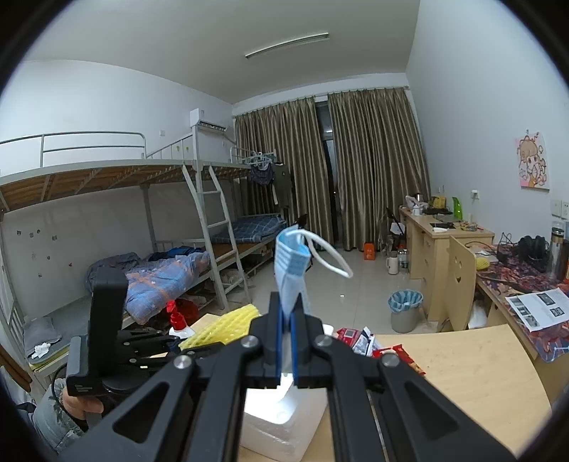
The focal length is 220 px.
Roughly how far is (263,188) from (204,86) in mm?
2202

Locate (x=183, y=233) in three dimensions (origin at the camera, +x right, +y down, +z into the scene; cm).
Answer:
(-140.8, -11.9, 280.3)

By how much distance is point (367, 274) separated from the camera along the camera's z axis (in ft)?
8.470

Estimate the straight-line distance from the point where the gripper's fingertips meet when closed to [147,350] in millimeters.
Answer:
176

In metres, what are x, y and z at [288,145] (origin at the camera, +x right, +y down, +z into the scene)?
(0.061, -1.681, 3.535)

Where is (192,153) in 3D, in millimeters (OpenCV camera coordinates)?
(-1415, -1360, 2943)

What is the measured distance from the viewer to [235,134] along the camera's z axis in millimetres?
3886

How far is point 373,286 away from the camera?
7.352 ft

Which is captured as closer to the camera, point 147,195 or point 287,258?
point 287,258

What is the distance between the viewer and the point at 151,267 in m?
1.538

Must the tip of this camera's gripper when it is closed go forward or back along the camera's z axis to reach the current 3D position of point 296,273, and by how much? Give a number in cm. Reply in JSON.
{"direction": "back", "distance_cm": 3.3}

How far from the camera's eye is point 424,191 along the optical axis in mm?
2857

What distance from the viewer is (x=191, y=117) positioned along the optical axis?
109.74 inches

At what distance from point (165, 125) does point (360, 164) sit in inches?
117.60

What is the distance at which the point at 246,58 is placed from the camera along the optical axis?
2232mm

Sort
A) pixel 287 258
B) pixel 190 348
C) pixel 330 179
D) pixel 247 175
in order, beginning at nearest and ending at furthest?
pixel 287 258
pixel 190 348
pixel 247 175
pixel 330 179

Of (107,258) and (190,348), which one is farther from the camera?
(107,258)

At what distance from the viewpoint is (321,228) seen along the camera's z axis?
12.111 ft

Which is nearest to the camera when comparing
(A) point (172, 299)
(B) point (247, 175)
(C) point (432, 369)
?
(C) point (432, 369)

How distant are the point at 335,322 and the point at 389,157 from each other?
2.671 metres

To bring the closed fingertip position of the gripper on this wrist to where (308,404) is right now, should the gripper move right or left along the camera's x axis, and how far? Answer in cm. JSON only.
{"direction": "right", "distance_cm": 2.4}

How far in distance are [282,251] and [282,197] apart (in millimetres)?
3464

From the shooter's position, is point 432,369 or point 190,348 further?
point 432,369

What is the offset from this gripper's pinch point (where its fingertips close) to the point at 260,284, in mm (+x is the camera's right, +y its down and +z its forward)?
(-306, 489, 2541)

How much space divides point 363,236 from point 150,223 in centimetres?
310.7

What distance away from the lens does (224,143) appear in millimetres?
3628

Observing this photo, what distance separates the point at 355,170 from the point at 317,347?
11.518 ft
